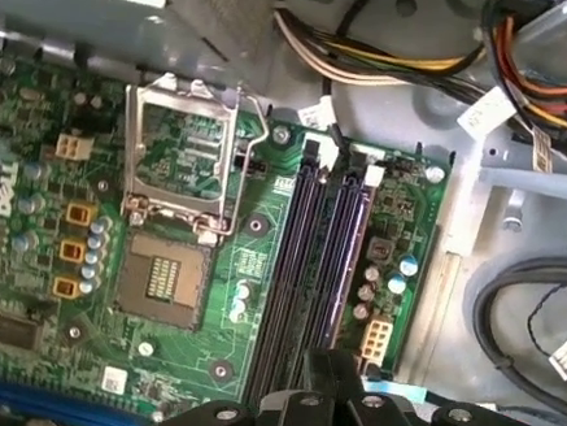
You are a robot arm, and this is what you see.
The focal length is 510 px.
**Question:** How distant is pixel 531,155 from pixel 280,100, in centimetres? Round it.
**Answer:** 12 centimetres

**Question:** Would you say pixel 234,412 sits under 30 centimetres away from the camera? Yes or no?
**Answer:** yes

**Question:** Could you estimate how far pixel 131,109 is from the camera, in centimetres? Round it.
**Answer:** 22 centimetres

